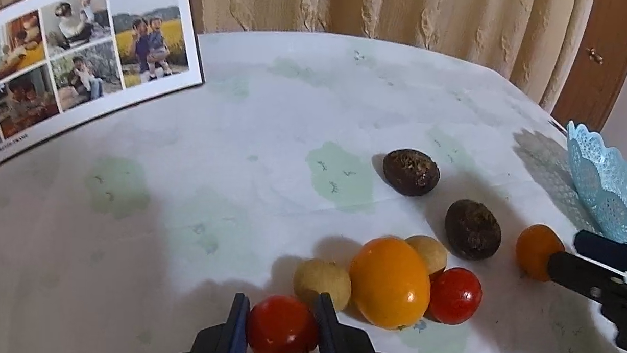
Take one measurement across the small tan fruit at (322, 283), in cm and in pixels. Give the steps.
Real size ≈ 2.5 cm
Edges: (293, 280), (350, 287)
Apparent size = √((350 - 293)² + (287 - 280)²) = 57 px
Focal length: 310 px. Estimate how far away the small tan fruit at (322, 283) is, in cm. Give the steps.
Depth = focal length · real size / apparent size = 310 · 2.5 / 57 = 13.6 cm
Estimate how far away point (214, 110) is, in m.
0.26
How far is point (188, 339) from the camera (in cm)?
13.1
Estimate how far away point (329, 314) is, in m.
0.10
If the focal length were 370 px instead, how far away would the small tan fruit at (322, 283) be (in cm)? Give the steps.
Depth = focal length · real size / apparent size = 370 · 2.5 / 57 = 16.2 cm
